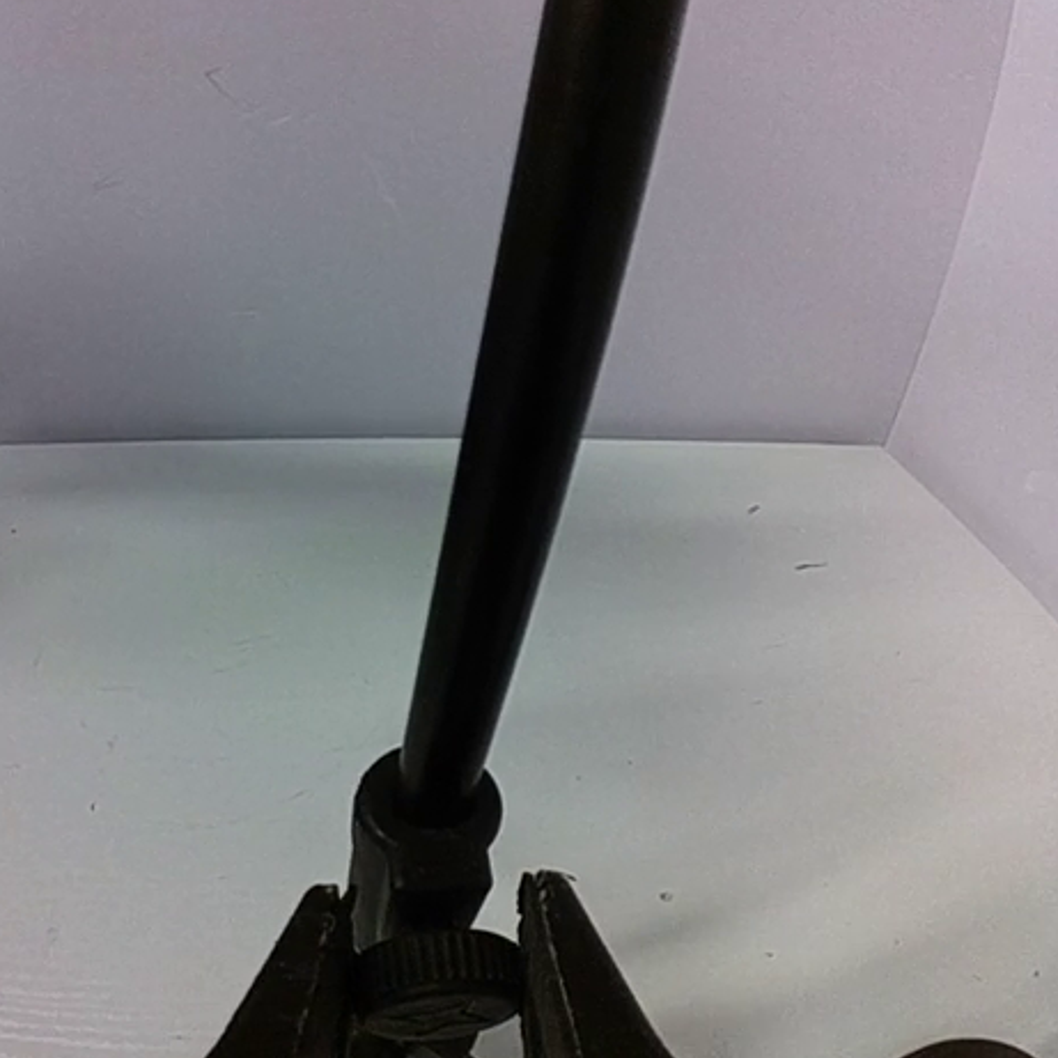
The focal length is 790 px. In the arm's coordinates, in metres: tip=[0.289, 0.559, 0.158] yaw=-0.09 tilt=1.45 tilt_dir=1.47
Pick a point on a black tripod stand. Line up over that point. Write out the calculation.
Black tripod stand: at (377, 974)
Spot straight below the gripper: (435, 917)
Gap right in the picture ≈ -0.007 m
Gap up in the picture ≈ -0.011 m
Picture right, in the arm's axes = (cos(yaw), sin(yaw)) = (cos(-0.09), sin(-0.09)) = (0.996, -0.090)
Picture up, in the arm's axes = (-sin(yaw), cos(yaw)) = (0.090, 0.996)
Move = gap right × picture right + gap up × picture up = -0.007 × (0.996, -0.090) + (-0.011) × (0.090, 0.996) = (-0.008, -0.010) m
New position = tip + move = (0.289, 0.559) + (-0.008, -0.010) = (0.281, 0.549) m
Distance to move = √((-0.008)² + (-0.010)²) = 0.013 m
Lined up to begin with (within 0.02 m)? 0.013 < 0.02, so yes
